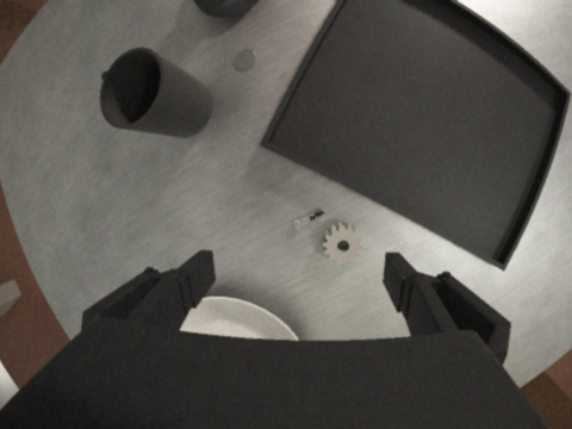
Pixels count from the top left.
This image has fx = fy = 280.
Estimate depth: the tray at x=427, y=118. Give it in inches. 9.9 in
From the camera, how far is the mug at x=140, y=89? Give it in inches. 9.3 in
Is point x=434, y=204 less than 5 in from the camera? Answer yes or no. no
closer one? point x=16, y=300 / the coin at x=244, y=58 the coin at x=244, y=58
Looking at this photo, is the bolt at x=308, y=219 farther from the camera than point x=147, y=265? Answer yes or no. no
